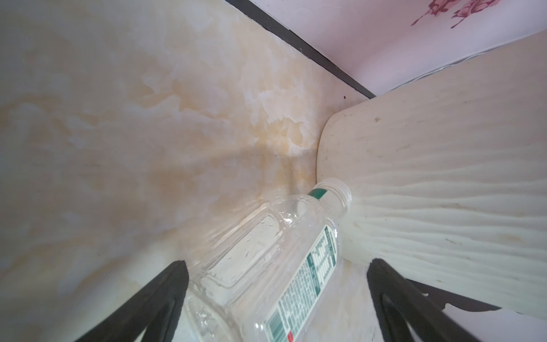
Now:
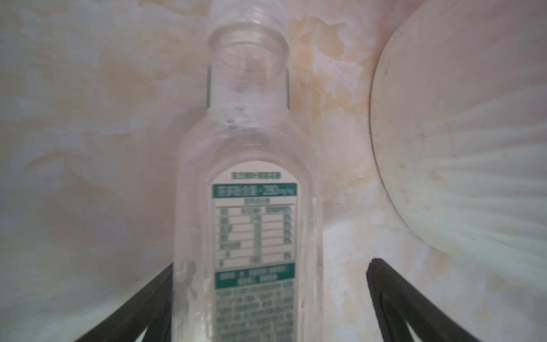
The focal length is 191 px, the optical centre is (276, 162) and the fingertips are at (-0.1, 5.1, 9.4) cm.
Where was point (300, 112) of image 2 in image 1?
[283, 185]
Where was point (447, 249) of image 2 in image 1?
[353, 257]
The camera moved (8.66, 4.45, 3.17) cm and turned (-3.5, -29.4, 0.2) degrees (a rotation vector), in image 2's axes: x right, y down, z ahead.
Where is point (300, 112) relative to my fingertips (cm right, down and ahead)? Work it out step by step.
Same point in image 1: (283, 185)
Lens distortion: small
With the camera's turn undone = (283, 185) rotated by (3.5, 29.4, -0.2) degrees = (393, 176)
Parallax in x = 393 - 300 = 93 px
Pixels from centre = 393 - 276 = 117 px
Depth = (focal length * move right - pixels from centre * move ahead) / parallax = (191 * 8.66 - 117 * 3.17) / 93 = (1654.06 - 370.89) / 93 = 1283.17 / 93 = 13.8 cm
Right of the camera ≈ 1.7 cm
Down from the camera ≈ -3.4 cm
From the fingertips = (right, down, depth) - fingertips = (1.7, -3.4, 13.8) - (-0.1, 5.1, 9.4) = (1.8, -8.5, 4.4) cm
Would the fingertips close on that exact spot? no
